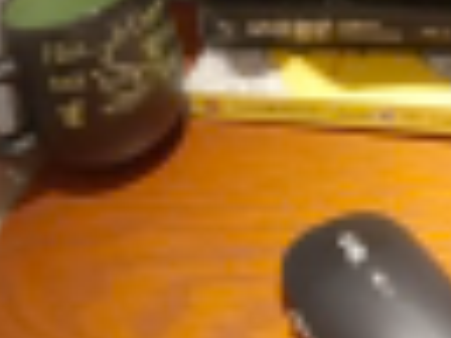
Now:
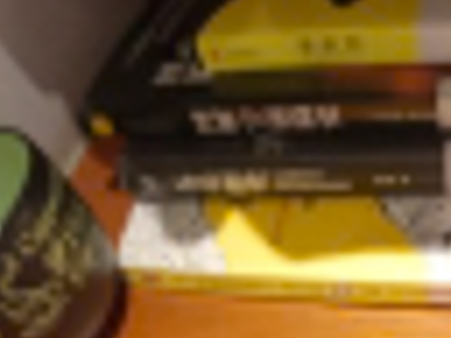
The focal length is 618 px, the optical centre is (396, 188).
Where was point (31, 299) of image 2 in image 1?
[124, 74]
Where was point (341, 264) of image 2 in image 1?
[389, 93]
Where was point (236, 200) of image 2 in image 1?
[298, 48]
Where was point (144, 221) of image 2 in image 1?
[212, 62]
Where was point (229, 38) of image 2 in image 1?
out of view
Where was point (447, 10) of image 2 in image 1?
out of view
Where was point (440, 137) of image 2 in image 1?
out of view
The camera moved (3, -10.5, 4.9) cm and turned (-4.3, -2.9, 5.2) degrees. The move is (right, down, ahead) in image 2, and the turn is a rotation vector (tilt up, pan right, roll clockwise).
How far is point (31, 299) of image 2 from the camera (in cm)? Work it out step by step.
Match in image 1: (124, 74)
Lens distortion: too large to triangulate
Depth: about 21.4 cm
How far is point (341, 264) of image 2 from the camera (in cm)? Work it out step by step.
Match in image 1: (389, 93)
Lens distortion: small
Corrected for the turn = (389, 93) rotated by (4.3, 2.9, -5.2) degrees = (410, 45)
Shift in y = 45 - 264 = -219 px
Pixels from centre = 45 - 188 = -143 px
Depth = (focal length * move down - pixels from centre * move ahead) / shift = (618 * (-10.5) - (-143) * 4.9) / (-219) = (-6489 - (-700.7)) / (-219) = -5788.3 / (-219) = 26.4 cm
